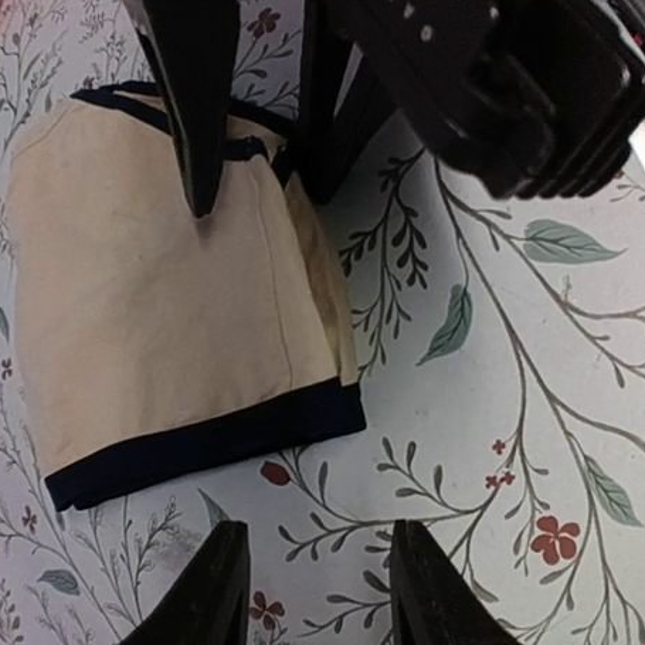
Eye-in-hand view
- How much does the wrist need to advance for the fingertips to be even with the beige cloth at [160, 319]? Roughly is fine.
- 0.09 metres
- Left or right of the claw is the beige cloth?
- Left
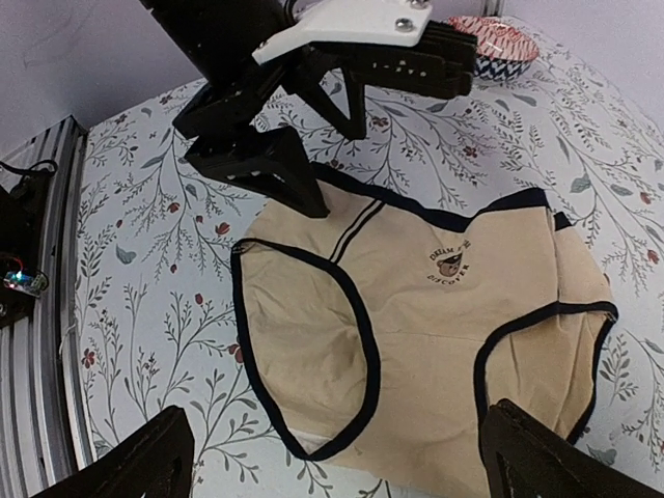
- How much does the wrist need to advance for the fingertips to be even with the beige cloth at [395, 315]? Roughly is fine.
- 0.12 metres
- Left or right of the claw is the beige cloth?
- Right
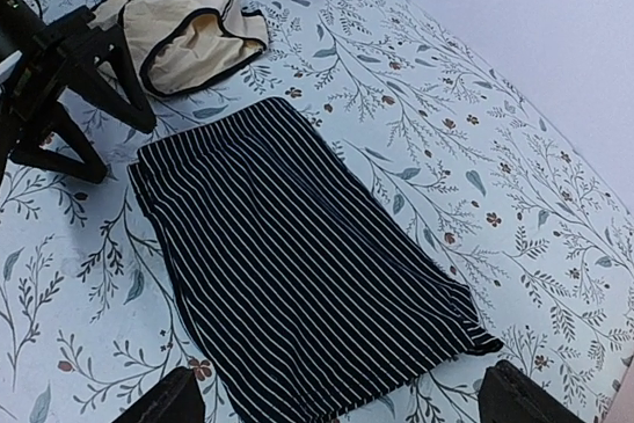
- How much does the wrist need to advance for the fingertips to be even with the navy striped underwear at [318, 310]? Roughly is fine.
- 0.14 metres
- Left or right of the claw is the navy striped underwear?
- Left
